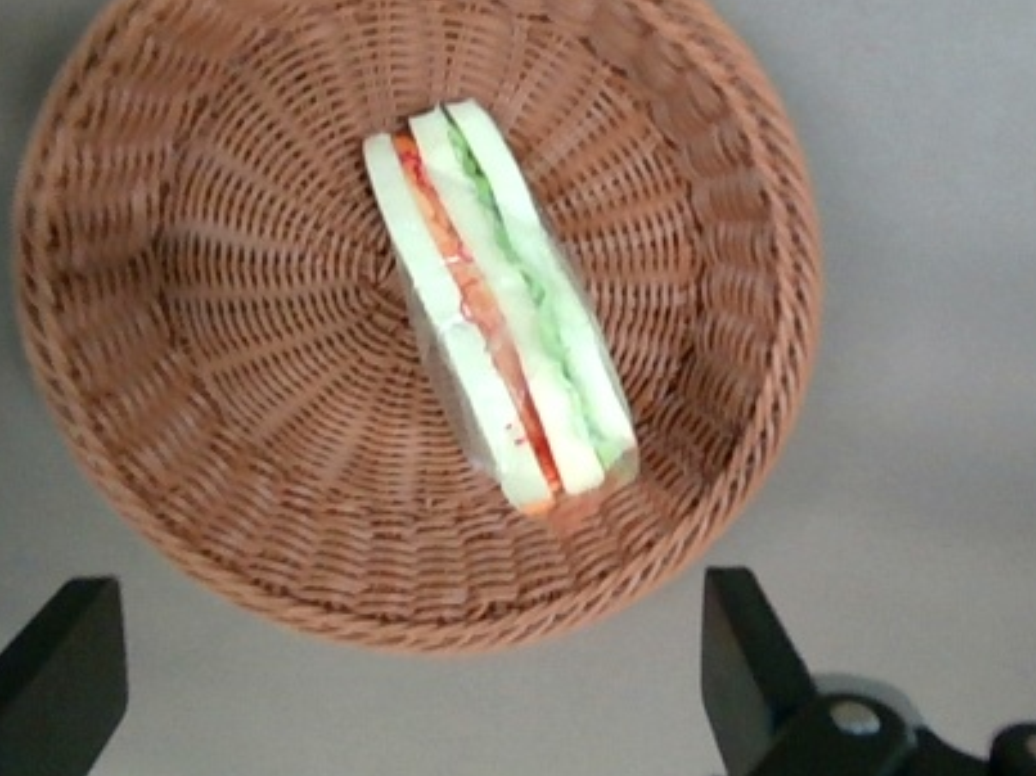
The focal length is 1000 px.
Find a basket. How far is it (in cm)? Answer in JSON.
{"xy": [181, 396], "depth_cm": 40.9}
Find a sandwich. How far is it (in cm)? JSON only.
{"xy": [502, 304], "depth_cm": 32.2}
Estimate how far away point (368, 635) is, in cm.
39.5
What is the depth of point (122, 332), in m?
0.390
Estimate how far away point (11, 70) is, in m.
0.394
